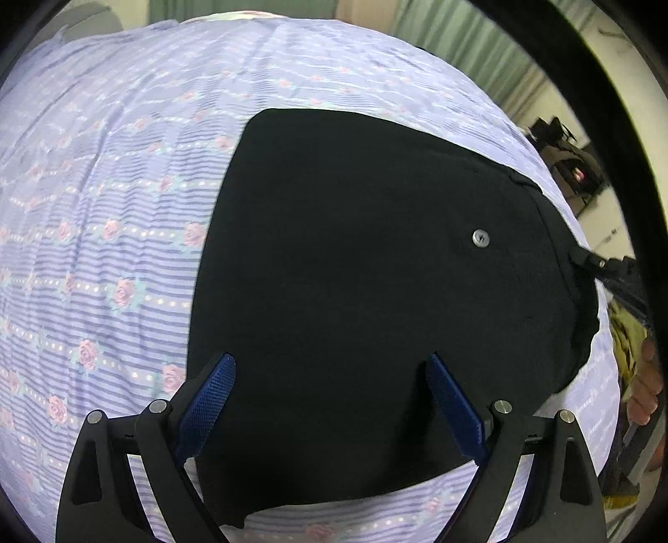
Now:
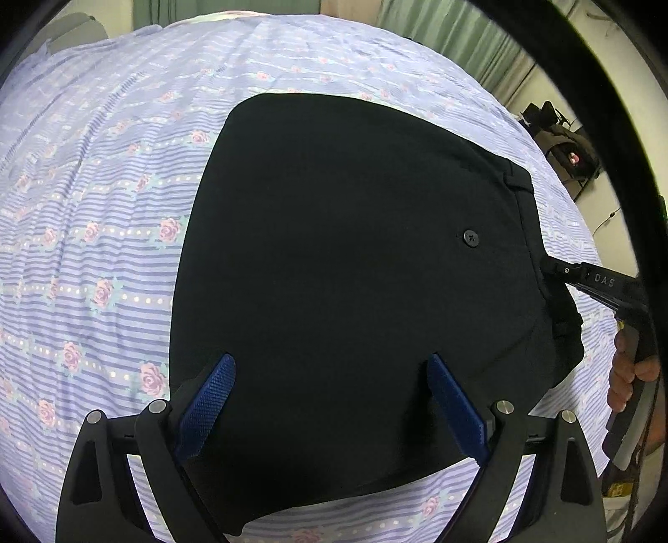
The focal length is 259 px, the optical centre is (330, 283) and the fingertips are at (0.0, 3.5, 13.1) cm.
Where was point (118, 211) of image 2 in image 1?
[139, 211]
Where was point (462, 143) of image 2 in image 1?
[473, 157]
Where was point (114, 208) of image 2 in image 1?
[134, 207]
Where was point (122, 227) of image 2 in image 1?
[143, 227]
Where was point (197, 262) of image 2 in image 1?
[218, 267]
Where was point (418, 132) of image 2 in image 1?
[433, 147]
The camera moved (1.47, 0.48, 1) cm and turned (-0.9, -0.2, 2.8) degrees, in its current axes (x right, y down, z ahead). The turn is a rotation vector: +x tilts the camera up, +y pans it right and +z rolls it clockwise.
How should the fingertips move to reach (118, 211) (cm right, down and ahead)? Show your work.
Match in image 1: (139, 211)
Lens distortion: too large to triangulate
Depth by eye ≈ 14.4 cm
Right of the camera ≈ -16.4 cm
Down from the camera ≈ -5.5 cm
Offset = (right, down, depth) − fingertips = (-16.4, -5.5, 14.4) − (0.0, 3.5, 13.1) = (-16.4, -9.0, 1.3) cm
If I closed now, would that point be between the fingertips? no
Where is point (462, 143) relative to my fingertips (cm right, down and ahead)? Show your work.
Match in image 1: (473, 157)
Lens distortion: too large to triangulate
Depth by eye ≈ 19.8 cm
Right of the camera ≈ 12.7 cm
Down from the camera ≈ -13.4 cm
Offset = (right, down, depth) − fingertips = (12.7, -13.4, 19.8) − (0.0, 3.5, 13.1) = (12.7, -16.9, 6.7) cm
If I closed now, would that point be between the fingertips? no
